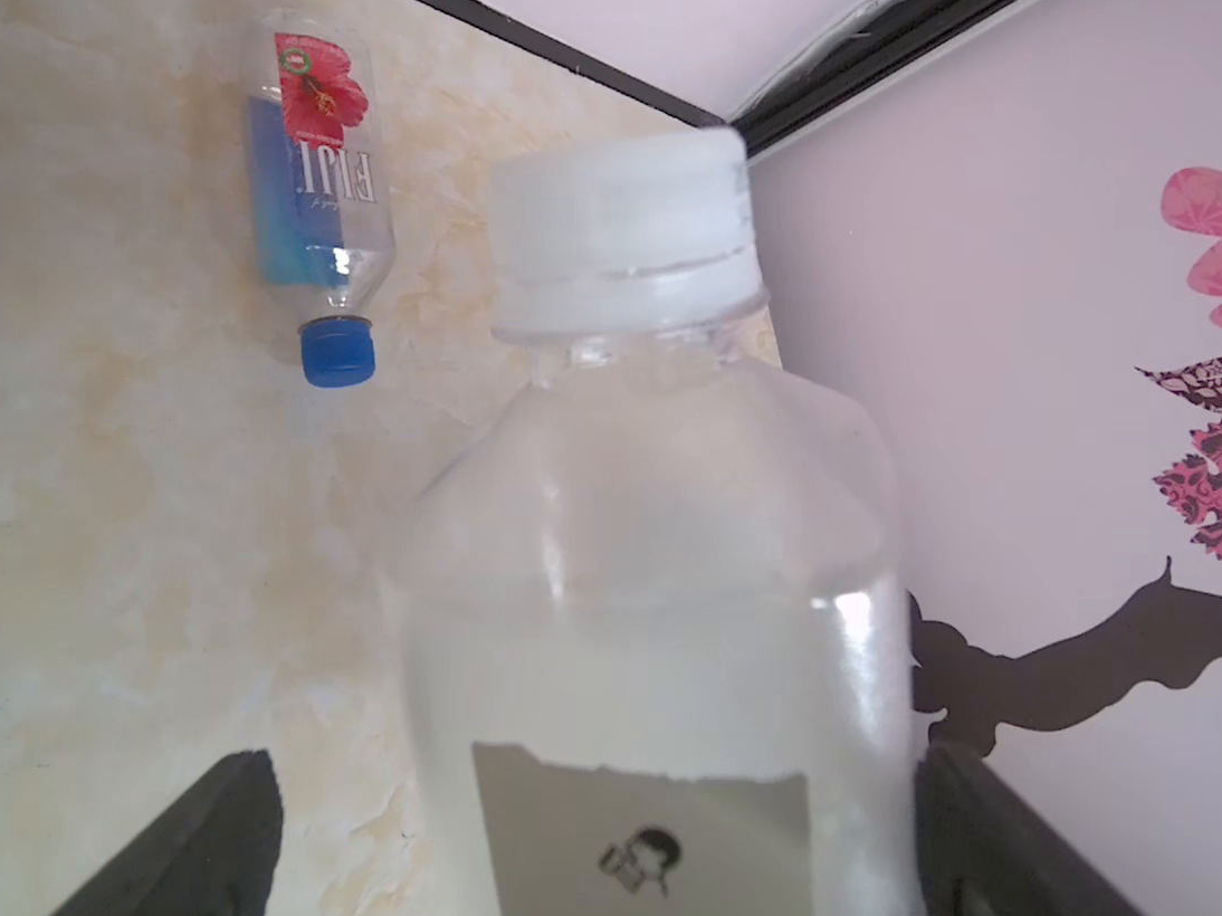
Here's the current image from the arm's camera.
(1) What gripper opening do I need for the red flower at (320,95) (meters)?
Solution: Roughly 0.036 meters.
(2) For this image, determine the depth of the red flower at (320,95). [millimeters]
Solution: I'd say 334 millimeters.
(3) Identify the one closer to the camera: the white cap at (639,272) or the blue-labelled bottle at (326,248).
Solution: I'd say the white cap.
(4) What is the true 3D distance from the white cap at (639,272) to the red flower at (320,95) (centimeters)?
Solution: Roughly 29.3 centimeters.
